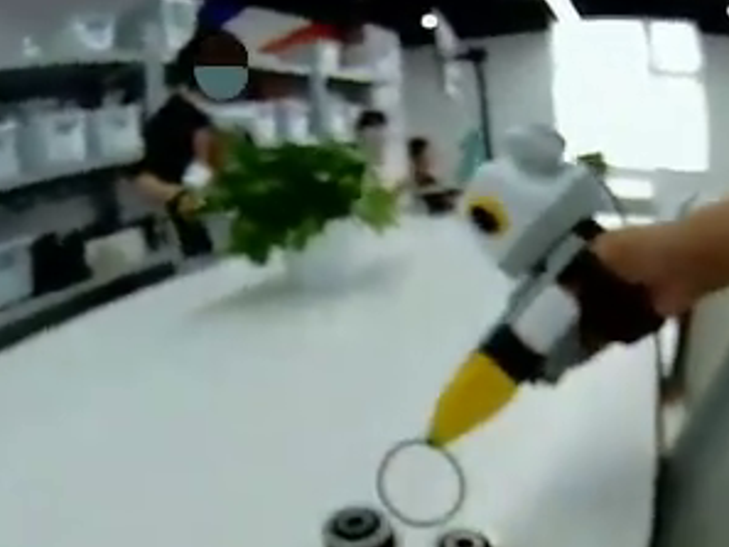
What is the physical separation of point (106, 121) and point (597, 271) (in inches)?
97.87

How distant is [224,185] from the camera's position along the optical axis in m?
0.934

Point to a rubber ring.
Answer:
(384, 489)

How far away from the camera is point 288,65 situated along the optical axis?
3.388 metres

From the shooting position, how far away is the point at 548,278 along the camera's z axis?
258mm

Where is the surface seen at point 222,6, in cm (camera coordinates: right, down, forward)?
(-102.3, -205.1, 343.3)

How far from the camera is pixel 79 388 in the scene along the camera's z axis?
636mm

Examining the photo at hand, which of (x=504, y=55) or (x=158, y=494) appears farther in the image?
(x=504, y=55)

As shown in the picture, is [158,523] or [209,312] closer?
[158,523]

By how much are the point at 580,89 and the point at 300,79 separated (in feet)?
8.979

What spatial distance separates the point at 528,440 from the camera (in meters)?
0.381

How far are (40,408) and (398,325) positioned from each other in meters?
0.504

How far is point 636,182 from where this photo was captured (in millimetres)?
4537

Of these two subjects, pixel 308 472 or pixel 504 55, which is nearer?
pixel 308 472

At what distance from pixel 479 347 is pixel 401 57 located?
18.188 ft

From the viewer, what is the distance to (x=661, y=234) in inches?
10.92

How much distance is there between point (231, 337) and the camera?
74.9 cm

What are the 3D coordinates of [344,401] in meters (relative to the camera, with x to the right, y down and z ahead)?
(-0.019, 0.122, 0.492)
